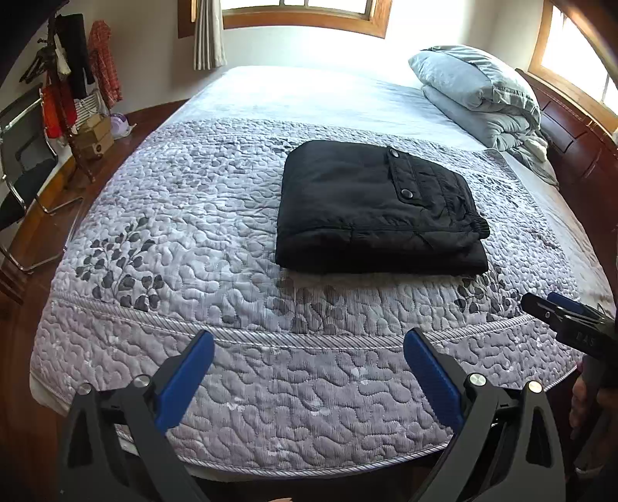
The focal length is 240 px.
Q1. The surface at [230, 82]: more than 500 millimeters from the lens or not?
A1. yes

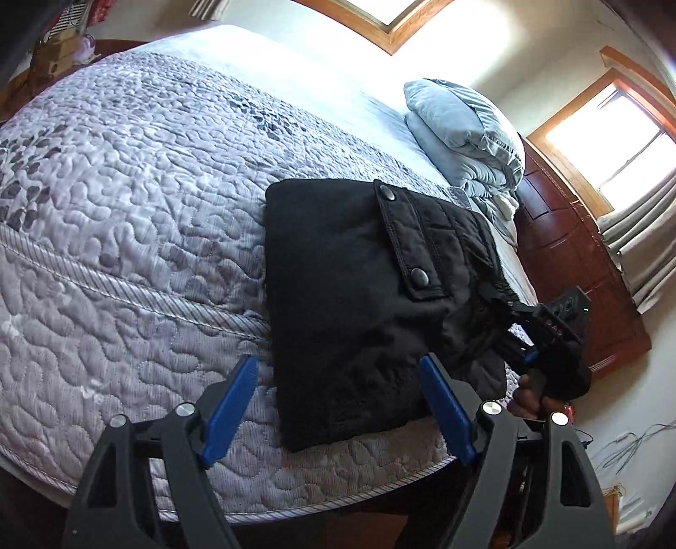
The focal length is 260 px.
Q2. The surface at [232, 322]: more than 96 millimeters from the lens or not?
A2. yes

